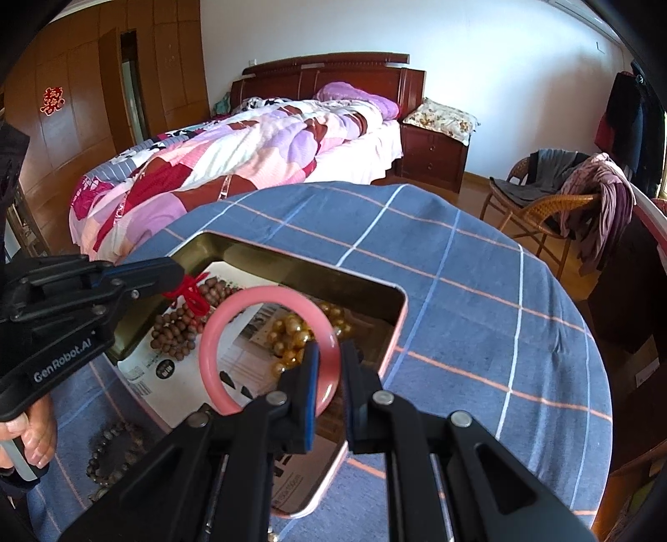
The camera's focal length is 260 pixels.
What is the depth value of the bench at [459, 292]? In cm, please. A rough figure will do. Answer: ~21 centimetres
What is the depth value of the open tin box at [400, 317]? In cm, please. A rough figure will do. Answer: ~14 centimetres
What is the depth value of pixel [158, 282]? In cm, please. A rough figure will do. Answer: ~12 centimetres
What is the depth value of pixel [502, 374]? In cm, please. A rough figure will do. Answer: ~15 centimetres
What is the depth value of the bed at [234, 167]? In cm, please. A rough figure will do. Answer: ~66 centimetres
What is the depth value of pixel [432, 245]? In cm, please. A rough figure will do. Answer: ~26 centimetres
